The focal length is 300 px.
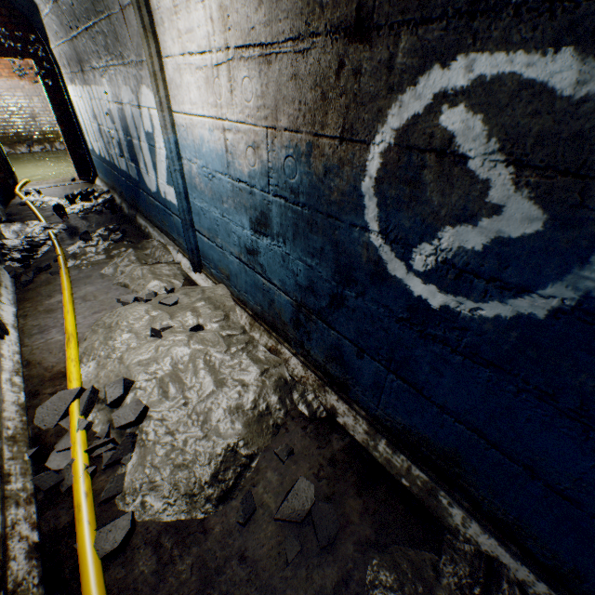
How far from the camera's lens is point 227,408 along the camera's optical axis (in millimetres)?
1898

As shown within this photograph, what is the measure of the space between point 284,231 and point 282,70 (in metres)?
0.76

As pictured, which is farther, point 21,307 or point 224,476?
point 21,307

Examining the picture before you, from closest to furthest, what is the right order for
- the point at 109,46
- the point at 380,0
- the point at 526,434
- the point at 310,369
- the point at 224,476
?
the point at 380,0, the point at 526,434, the point at 224,476, the point at 310,369, the point at 109,46

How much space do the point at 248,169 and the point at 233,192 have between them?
0.96 feet

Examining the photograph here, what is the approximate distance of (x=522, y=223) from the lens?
846 mm

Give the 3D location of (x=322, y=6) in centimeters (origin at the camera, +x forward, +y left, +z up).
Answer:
(108, -9, 105)

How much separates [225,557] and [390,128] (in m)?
1.93

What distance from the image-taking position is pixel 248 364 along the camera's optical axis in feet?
7.34

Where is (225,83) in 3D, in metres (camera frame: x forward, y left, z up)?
(1.69, 0.41, 1.22)

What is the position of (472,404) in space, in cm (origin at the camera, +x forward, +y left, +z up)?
(119, -70, -43)

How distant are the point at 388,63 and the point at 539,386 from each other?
3.81ft

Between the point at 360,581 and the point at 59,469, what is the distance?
1634 millimetres

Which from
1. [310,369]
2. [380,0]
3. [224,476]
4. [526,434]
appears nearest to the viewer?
[380,0]

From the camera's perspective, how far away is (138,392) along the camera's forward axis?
78.3 inches

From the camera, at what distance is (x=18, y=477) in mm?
1546

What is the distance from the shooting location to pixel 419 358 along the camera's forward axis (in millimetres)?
1314

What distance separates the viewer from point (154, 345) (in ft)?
7.41

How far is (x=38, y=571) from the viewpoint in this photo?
4.20 feet

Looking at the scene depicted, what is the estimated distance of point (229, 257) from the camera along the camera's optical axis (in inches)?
99.7

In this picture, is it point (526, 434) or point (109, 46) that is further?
point (109, 46)

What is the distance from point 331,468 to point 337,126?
5.69 feet

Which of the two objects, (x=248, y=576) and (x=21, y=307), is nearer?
(x=248, y=576)
